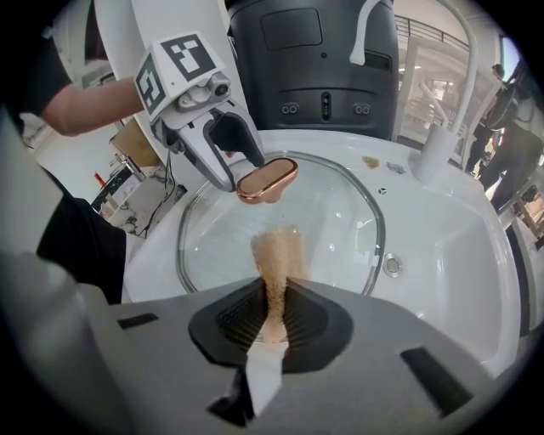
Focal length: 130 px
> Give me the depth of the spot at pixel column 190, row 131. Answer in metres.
0.116 metres
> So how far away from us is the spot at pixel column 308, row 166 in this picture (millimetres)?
263 millimetres
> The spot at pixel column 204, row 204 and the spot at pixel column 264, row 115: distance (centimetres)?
38.5 centimetres
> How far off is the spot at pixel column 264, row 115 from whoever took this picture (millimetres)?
388 millimetres
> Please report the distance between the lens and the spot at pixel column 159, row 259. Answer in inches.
6.2 inches
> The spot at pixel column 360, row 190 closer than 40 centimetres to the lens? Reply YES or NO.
YES
